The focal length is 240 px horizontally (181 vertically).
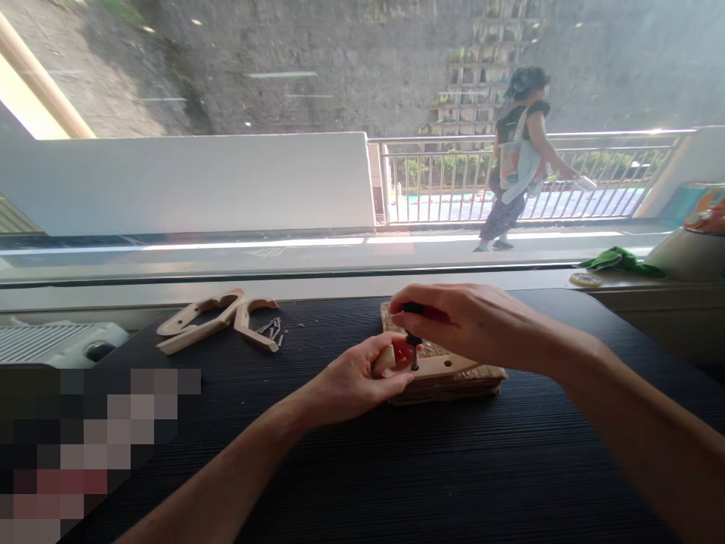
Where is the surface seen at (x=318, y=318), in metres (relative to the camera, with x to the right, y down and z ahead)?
(-0.073, 0.108, 0.434)

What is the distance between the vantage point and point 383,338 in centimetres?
24.3

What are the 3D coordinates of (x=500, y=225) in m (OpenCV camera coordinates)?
(1.125, -0.506, 1.816)

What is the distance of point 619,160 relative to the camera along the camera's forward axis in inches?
90.41

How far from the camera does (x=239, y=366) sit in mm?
349

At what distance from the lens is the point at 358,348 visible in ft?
0.76

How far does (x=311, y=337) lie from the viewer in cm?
38.6

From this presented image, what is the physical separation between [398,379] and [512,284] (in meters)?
0.37

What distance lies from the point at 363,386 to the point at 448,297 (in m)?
0.13

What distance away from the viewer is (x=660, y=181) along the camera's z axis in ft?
8.03

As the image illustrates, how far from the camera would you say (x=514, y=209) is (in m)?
1.67

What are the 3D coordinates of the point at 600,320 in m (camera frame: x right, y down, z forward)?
(0.374, 0.102, 0.324)

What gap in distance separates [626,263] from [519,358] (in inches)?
22.92

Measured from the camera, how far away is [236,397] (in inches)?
11.92

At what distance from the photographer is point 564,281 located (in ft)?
1.48
